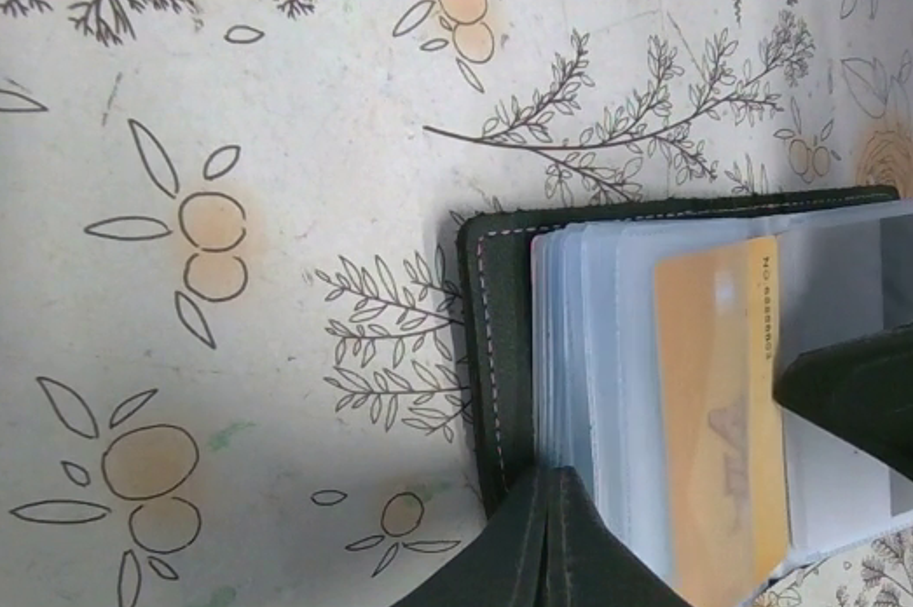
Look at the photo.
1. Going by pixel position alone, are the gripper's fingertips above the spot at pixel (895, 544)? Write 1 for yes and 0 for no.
1
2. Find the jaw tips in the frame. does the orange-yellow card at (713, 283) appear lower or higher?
higher
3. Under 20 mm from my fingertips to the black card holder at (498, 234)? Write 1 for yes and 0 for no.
0
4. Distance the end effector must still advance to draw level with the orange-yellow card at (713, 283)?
38 mm
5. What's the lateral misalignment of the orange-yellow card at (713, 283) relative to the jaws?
right 35 mm
